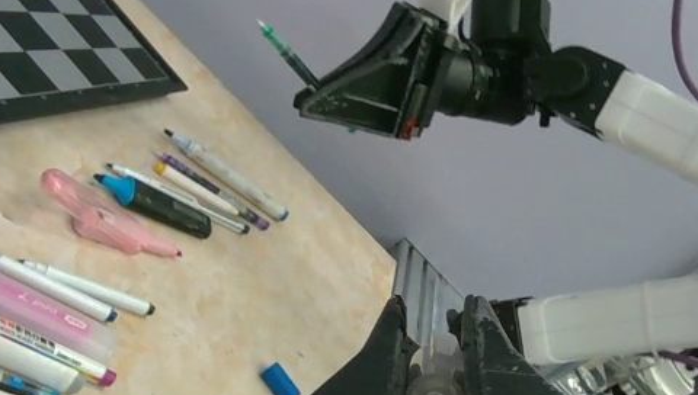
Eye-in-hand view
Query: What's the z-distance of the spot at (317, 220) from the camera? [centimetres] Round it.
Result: Around 71 cm
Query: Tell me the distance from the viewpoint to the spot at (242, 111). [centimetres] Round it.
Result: Around 75 cm
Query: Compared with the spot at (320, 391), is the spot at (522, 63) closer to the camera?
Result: Nope
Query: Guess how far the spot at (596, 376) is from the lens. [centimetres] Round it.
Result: Around 106 cm
